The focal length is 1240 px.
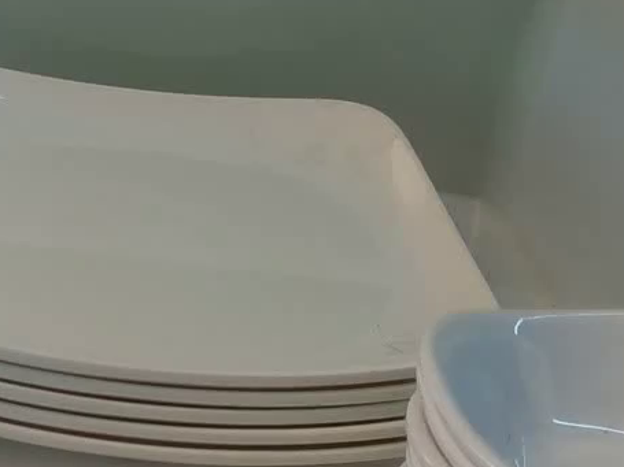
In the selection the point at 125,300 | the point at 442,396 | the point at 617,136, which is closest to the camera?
the point at 442,396

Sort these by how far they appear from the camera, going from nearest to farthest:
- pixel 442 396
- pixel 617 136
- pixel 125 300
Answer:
pixel 442 396 → pixel 125 300 → pixel 617 136

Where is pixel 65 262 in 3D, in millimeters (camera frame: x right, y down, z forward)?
(-86, 10, 428)

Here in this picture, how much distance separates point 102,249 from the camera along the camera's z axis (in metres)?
0.441

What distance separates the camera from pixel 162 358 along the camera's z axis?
1.265ft

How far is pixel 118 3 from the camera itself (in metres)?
0.575

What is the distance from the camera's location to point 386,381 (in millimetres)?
375

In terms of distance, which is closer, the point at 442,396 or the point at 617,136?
the point at 442,396

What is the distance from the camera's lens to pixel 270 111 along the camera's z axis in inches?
22.09

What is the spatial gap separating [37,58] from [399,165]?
0.183 metres

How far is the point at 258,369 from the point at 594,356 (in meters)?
0.093

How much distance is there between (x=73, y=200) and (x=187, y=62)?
0.146m

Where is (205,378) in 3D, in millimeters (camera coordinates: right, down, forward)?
(-31, 42, 357)

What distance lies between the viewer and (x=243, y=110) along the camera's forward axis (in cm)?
56.1

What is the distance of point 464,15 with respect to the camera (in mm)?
606

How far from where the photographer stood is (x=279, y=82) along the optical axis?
0.607 m

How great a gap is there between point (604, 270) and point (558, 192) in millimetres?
59

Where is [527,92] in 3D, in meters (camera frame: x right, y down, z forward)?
(0.100, -0.066, 0.604)

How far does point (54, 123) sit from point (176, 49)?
9.0 centimetres

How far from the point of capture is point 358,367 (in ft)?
1.221

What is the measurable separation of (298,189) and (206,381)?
17.1 centimetres

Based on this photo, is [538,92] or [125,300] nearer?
[125,300]
